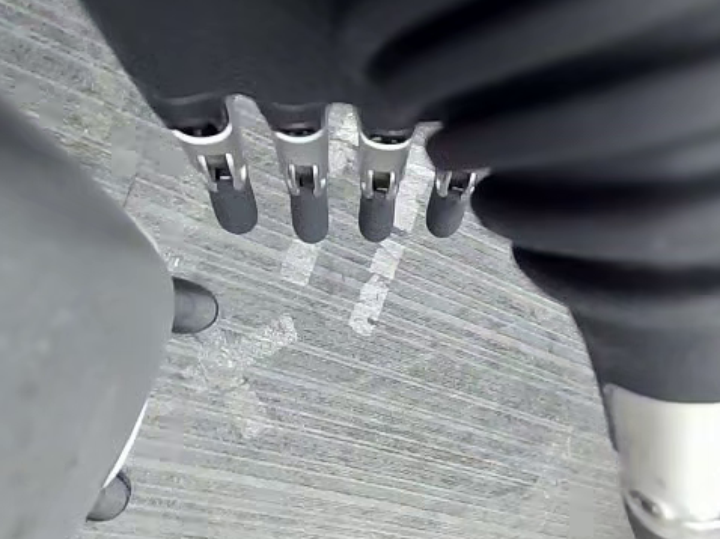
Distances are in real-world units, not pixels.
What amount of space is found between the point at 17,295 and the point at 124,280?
54 millimetres

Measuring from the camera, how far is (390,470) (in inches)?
26.68

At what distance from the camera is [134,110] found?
60.3 centimetres

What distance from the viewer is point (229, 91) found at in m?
0.10

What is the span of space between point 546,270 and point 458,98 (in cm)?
3.3

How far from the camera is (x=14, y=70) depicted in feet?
1.88

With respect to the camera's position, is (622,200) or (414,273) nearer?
(622,200)

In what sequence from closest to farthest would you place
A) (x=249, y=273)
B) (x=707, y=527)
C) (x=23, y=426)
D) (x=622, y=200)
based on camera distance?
(x=622, y=200) < (x=707, y=527) < (x=23, y=426) < (x=249, y=273)

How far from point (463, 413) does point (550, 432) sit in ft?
0.57

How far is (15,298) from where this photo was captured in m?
0.12

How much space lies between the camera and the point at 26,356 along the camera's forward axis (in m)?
0.13

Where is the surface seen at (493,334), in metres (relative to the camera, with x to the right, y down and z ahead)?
(0.216, 0.107, 0.716)

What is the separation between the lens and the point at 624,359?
0.255 feet

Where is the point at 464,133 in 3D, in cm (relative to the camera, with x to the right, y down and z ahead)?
(1.7, -2.2, 7.1)

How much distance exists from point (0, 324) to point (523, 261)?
12.2cm

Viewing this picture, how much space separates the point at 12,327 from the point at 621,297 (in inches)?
5.40

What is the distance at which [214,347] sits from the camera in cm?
62.3

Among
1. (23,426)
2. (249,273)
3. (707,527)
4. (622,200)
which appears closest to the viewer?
(622,200)

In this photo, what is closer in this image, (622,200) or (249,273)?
(622,200)

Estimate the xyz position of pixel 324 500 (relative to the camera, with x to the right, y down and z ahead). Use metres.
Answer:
(-0.050, 0.333, 0.656)

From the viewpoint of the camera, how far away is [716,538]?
0.307 feet

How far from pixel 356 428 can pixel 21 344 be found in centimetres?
58.7

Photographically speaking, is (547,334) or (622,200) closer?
(622,200)
